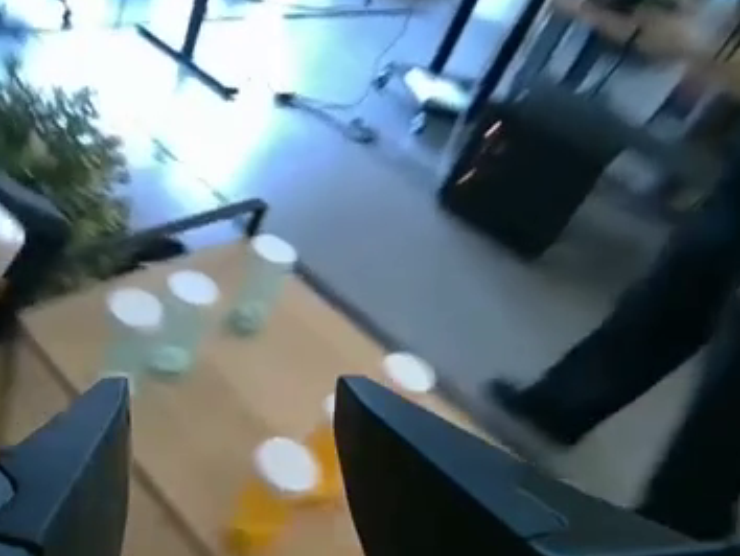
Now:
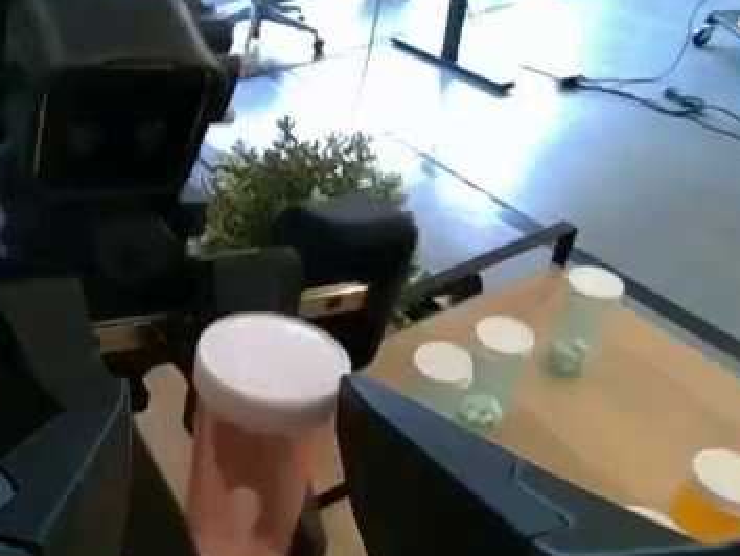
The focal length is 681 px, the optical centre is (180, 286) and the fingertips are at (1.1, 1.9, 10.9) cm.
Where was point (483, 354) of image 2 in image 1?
[172, 303]
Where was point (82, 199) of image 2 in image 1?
out of view
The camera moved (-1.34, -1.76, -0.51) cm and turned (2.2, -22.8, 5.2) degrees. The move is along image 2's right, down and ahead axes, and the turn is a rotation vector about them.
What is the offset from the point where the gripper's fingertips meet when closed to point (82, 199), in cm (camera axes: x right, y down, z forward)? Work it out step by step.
In image 1: out of view, so can't triangulate
Depth: about 18.3 cm
Right of the camera = (x - centre x) * depth / focal length = (82 - 180) * 18.3 / 681 = -2.6 cm
Down from the camera = (y - centre y) * depth / focal length = (199 - 286) * 18.3 / 681 = -2.3 cm
From the fingertips = (right, down, depth) - fingertips = (-2.6, -2.3, 18.3) - (1.1, 1.9, 10.9) = (-3.7, -4.2, 7.4) cm
Is that point where the fingertips would close? no
